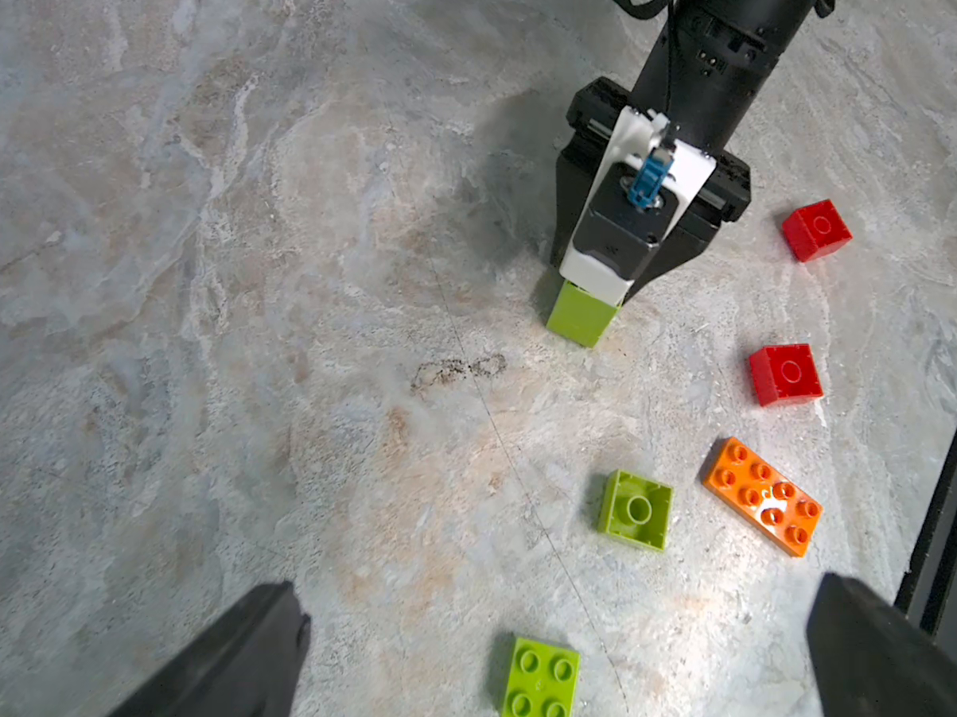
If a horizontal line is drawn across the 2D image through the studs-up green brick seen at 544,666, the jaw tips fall above it.
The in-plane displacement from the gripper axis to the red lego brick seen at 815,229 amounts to 183 millimeters right and 40 millimeters down.
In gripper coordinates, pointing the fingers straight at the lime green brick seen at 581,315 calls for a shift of 16 millimeters right and 58 millimeters down.
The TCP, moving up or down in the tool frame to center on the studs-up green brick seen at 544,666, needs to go 174 millimeters down.
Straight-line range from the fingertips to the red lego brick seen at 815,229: 346 millimeters.
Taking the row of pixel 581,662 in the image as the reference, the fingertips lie above it.
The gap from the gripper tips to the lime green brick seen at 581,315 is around 215 millimeters.
